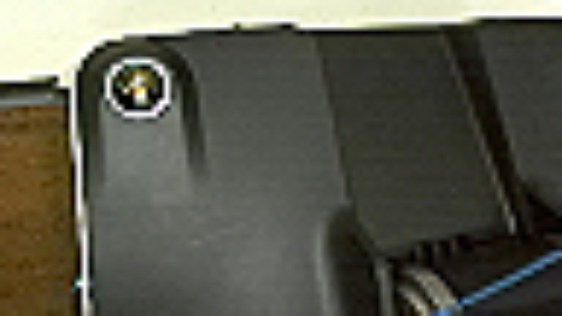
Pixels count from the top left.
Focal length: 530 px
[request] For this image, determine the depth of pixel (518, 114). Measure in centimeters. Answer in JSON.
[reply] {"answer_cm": 55.5}
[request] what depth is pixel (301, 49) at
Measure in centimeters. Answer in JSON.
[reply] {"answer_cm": 50.6}
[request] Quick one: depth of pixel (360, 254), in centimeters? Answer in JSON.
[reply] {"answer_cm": 45.2}
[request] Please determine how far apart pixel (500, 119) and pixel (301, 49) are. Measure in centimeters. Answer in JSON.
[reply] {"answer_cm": 22.8}
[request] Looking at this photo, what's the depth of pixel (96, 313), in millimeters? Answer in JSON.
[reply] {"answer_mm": 425}
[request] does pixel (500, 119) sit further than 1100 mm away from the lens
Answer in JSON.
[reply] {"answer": false}
